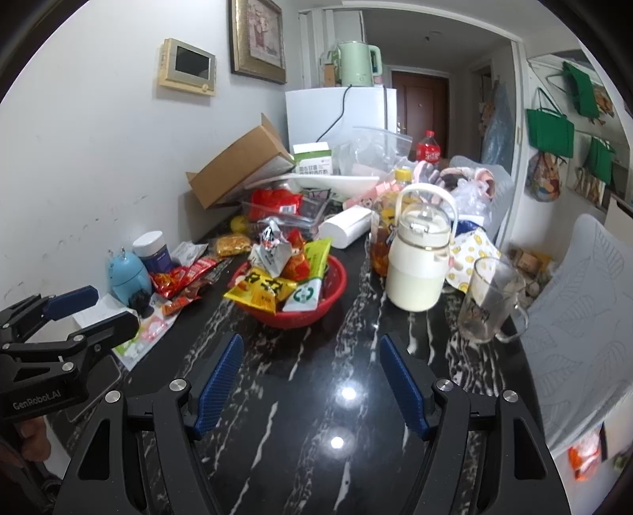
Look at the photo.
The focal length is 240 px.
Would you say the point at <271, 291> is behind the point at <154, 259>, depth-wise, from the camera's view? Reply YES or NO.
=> NO
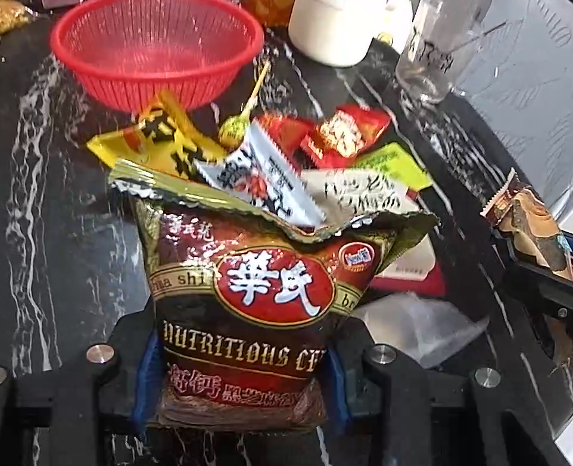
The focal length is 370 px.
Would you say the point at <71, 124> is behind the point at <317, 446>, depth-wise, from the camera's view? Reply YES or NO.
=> YES
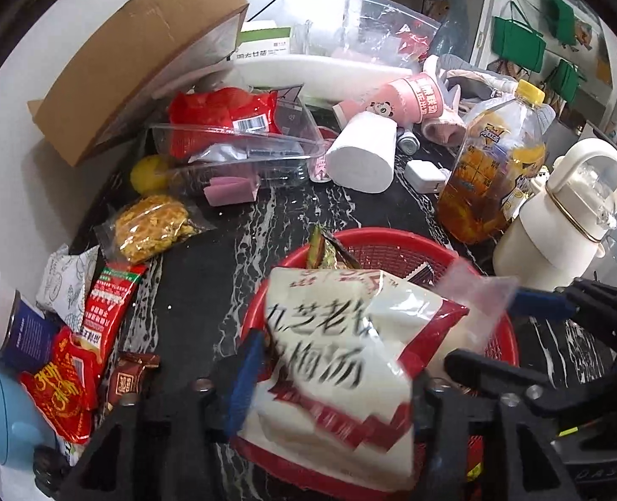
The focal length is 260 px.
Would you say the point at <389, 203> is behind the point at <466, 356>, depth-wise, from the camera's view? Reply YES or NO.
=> YES
